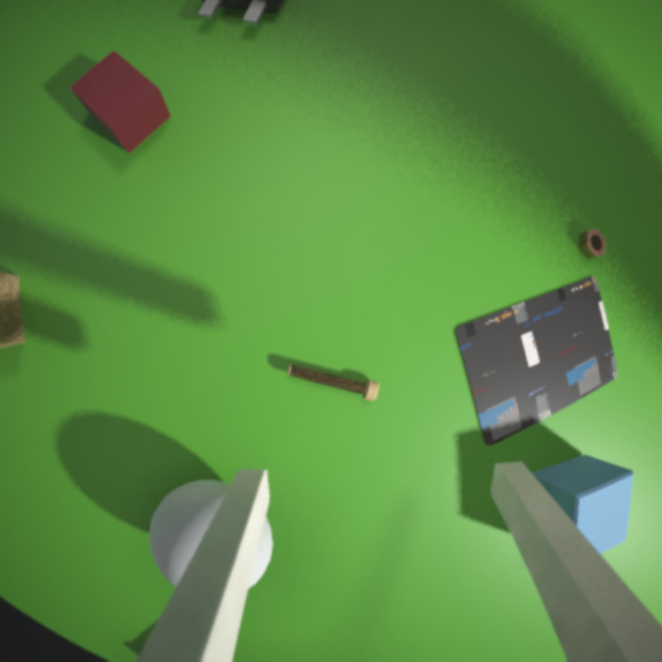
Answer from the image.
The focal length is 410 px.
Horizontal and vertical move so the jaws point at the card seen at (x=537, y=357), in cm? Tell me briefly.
It needs 7.6 centimetres to the right and 0.9 centimetres up.

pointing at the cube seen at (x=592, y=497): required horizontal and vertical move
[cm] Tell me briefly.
I'd say 9.0 centimetres to the right and 3.5 centimetres down.

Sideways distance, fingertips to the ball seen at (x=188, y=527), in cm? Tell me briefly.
Something like 5.6 centimetres to the left.

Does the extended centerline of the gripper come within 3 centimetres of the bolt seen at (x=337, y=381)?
Yes

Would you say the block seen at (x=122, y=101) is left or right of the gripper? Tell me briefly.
Left.

